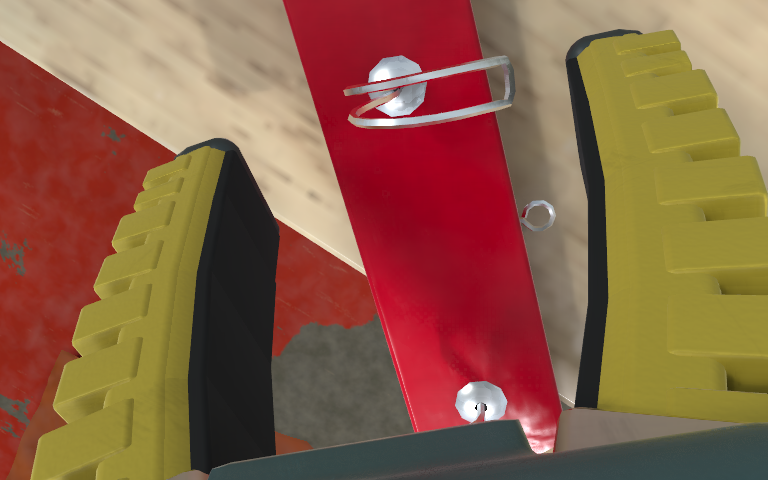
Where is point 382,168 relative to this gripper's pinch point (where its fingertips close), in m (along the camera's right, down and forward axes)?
(-0.006, -0.001, 0.029)

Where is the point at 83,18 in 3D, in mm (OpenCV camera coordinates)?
(-85, -62, 183)

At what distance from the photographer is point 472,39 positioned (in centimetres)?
15.5

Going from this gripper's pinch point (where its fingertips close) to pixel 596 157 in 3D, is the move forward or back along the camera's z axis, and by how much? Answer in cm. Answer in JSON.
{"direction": "back", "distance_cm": 4.2}

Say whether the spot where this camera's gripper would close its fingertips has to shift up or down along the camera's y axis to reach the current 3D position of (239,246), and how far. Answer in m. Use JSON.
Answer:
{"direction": "down", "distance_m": 0.019}

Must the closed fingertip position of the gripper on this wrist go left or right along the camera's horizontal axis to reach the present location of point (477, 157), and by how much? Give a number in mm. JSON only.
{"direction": "right", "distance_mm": 18}

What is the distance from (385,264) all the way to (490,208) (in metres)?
0.03

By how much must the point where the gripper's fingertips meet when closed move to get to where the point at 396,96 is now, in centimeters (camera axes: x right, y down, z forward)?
(-0.2, -1.6, 1.3)

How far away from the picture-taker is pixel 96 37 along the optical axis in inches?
7.26

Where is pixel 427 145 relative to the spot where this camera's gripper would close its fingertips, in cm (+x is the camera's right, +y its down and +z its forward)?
(0.6, -0.7, 2.6)

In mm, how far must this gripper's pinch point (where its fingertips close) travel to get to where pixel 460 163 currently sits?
30

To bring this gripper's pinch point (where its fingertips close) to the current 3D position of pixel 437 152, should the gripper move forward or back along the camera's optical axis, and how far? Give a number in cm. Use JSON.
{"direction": "forward", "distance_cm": 2.6}

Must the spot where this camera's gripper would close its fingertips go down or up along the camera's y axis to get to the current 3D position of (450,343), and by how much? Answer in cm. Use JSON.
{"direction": "down", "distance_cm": 4.7}

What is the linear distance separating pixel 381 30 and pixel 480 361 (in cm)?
9.3

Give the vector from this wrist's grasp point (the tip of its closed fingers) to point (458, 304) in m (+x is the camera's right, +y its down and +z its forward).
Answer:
(0.015, 0.035, 0.039)

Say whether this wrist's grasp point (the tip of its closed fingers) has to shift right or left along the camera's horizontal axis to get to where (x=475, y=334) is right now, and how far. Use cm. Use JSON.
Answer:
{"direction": "right", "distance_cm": 2.0}

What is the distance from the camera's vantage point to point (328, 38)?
15.9 centimetres

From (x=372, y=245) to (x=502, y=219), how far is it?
0.116 ft

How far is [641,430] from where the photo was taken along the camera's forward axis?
58 millimetres

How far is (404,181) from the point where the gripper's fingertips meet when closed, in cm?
3.0
